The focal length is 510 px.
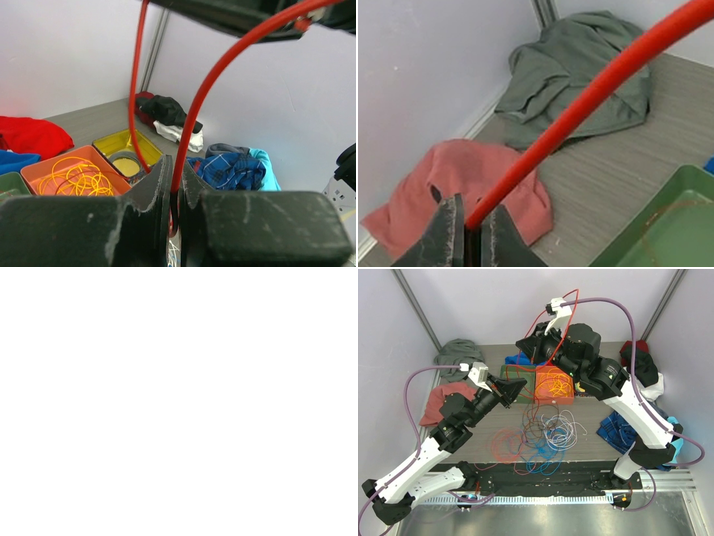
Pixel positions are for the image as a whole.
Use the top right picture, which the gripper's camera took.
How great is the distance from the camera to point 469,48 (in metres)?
0.872

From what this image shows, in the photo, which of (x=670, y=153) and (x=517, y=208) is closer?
(x=517, y=208)

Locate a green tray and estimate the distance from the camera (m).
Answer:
(694, 241), 0.654 m

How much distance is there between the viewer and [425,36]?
31.21 inches

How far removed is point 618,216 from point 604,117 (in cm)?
16.1

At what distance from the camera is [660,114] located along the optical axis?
0.791 metres

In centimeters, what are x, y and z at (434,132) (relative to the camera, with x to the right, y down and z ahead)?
(-17.8, -0.1, 88.3)

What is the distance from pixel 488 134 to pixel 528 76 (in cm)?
11.7

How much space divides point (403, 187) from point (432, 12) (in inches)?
10.79

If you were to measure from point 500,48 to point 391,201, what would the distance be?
0.336 meters

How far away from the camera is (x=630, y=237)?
64.8cm

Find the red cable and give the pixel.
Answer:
(680,20)

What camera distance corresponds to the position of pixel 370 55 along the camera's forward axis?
73.2cm

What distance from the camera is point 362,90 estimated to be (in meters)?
0.745

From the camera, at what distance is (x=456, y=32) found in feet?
2.752

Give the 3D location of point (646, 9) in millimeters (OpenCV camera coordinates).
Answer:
(170, -192, 822)

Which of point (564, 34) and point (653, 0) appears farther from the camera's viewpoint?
point (564, 34)

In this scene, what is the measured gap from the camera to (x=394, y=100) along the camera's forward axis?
793mm

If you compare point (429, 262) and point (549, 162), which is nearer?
point (429, 262)
